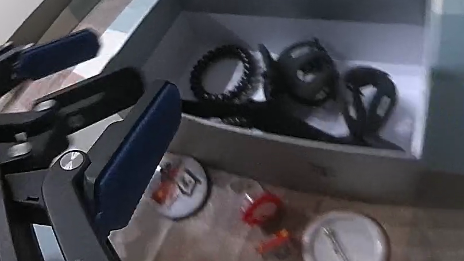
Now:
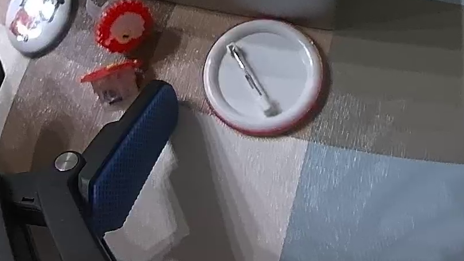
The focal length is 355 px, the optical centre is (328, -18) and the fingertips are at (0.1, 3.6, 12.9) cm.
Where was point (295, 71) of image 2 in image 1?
[368, 246]
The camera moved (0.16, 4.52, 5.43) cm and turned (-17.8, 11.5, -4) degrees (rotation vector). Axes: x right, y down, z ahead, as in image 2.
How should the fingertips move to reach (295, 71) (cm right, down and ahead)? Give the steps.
In image 1: (368, 246)
Lens distortion: too large to triangulate
Depth by eye ~ 11.5 cm
Right of the camera = (x - centre x) * depth / focal length = (295 - 328) * 11.5 / 355 = -1.1 cm
Down from the camera = (y - centre y) * depth / focal length = (71 - (-18)) * 11.5 / 355 = 2.9 cm
From the fingertips = (right, down, depth) - fingertips = (-1.1, 2.9, 11.5) - (0.1, 3.6, 12.9) = (-1.2, -0.7, -1.4) cm
Would the fingertips close on that exact spot? maybe
